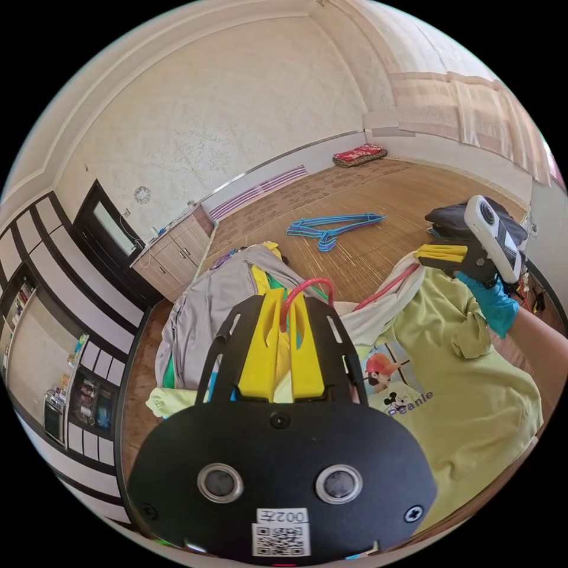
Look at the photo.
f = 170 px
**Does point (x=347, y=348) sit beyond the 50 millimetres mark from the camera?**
yep

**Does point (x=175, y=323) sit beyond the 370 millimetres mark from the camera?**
yep

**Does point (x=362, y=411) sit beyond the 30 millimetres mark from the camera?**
yep

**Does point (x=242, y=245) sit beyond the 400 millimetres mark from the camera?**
yep

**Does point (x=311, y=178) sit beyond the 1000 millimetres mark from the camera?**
yep

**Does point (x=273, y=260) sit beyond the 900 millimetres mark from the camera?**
nope

